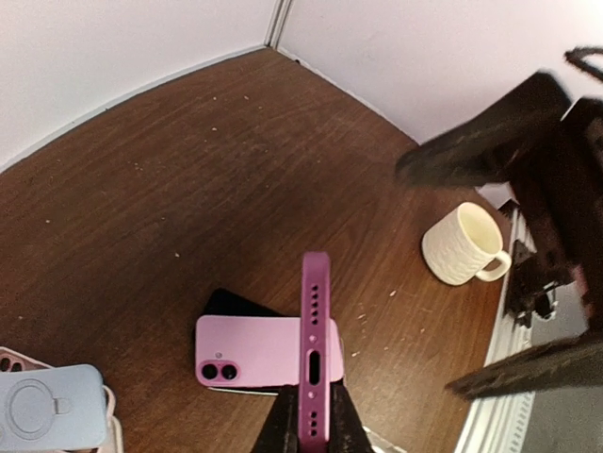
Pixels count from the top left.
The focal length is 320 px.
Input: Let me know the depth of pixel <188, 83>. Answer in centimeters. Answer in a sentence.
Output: Looking through the camera, pixel <188, 83> is about 50.8 centimeters away.
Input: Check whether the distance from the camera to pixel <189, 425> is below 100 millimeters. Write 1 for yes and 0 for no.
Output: 0
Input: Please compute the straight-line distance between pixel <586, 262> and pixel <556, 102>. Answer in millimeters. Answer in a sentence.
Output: The distance of pixel <586, 262> from pixel <556, 102> is about 70 millimeters.
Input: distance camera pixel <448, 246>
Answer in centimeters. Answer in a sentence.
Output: Pixel <448, 246> is at a depth of 41.1 centimeters.
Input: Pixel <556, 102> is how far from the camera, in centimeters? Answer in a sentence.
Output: The distance from the camera to pixel <556, 102> is 8.7 centimeters.
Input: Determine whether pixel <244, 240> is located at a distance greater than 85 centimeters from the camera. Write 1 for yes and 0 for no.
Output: 0
